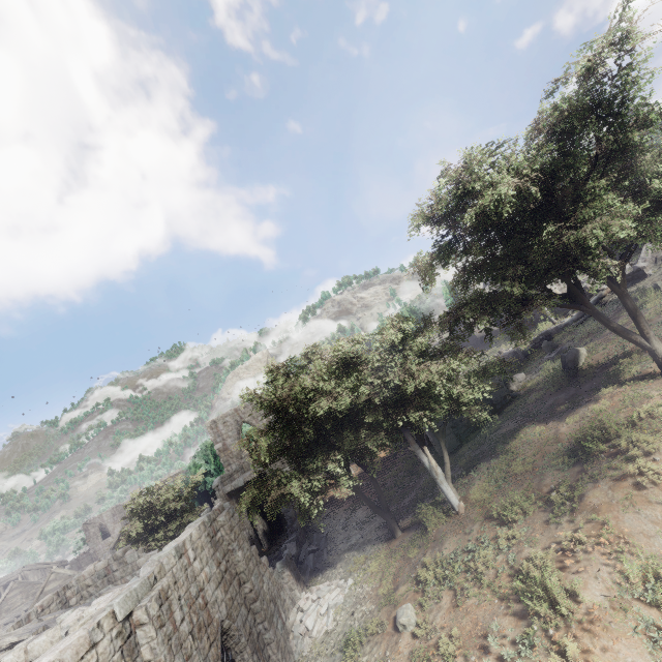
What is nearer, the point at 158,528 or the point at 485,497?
the point at 485,497

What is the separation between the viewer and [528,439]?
48.9 ft

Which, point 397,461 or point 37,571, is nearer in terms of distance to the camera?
point 397,461

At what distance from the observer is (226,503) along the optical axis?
21.9 meters

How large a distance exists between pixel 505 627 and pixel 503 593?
103 cm

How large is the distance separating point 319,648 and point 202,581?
5.78 m

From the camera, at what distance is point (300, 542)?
21.3 meters

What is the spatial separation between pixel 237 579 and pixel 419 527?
8101mm

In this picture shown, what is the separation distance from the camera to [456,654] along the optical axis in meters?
8.16

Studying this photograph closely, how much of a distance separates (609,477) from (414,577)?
7.35m

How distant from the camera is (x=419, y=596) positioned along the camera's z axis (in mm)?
11023

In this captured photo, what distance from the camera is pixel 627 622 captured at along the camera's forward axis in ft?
22.4

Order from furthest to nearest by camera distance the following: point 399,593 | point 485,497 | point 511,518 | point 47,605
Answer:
point 47,605 → point 485,497 → point 399,593 → point 511,518

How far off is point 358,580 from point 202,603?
7.51 m

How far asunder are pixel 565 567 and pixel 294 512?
18818 mm

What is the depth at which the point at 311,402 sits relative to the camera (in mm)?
13953

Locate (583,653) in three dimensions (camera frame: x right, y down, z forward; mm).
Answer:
(4996, 6365, 6539)

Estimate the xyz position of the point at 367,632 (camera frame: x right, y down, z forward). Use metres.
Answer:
(1.23, 10.11, 11.09)

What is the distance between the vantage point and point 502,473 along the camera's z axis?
13617 millimetres

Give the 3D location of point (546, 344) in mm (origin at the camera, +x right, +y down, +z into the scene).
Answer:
(16737, 1084, 25688)

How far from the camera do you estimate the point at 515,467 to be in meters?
13.3

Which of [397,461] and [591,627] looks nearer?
[591,627]

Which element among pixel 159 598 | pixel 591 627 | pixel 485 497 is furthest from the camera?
pixel 485 497
